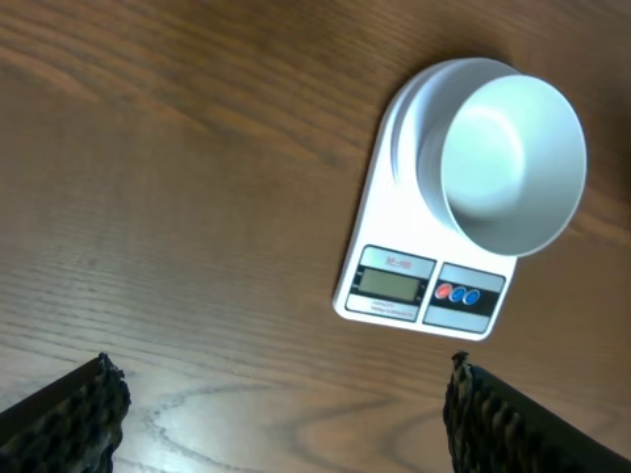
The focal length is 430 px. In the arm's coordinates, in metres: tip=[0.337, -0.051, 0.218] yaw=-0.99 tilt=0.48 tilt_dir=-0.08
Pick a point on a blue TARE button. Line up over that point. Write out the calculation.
Blue TARE button: pixel (472, 296)
Where the gripper would land: (193, 257)
Gap right in the image ≈ 0.231 m
Gap up in the image ≈ -0.037 m
Image right, in the arm's axes = (cos(yaw), sin(yaw)) = (cos(-0.99), sin(-0.99)) = (0.549, -0.836)
Image up, in the arm's axes = (-sin(yaw), cos(yaw)) = (0.836, 0.549)
Move = gap right × image right + gap up × image up = 0.231 × (0.549, -0.836) + (-0.037) × (0.836, 0.549) = (0.096, -0.213) m
New position = tip + move = (0.337, -0.051) + (0.096, -0.213) = (0.433, -0.264) m
Distance to move = √(0.096² + (-0.213)²) = 0.234 m
Lined up before the move (within 0.02 m)? 0.234 ≥ 0.02, so no
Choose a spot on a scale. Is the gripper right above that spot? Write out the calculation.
Scale: pixel (422, 281)
Where the gripper would land: (193, 257)
Gap right in the image ≈ 0.181 m
Gap up in the image ≈ -0.022 m
Image right, in the arm's axes = (cos(yaw), sin(yaw)) = (cos(-0.99), sin(-0.99)) = (0.549, -0.836)
Image up, in the arm's axes = (-sin(yaw), cos(yaw)) = (0.836, 0.549)
Move = gap right × image right + gap up × image up = 0.181 × (0.549, -0.836) + (-0.022) × (0.836, 0.549) = (0.081, -0.163) m
New position = tip + move = (0.337, -0.051) + (0.081, -0.163) = (0.418, -0.214) m
Distance to move = √(0.081² + (-0.163)²) = 0.182 m
Lined up (within 0.02 m)? 0.182 ≥ 0.02, so no
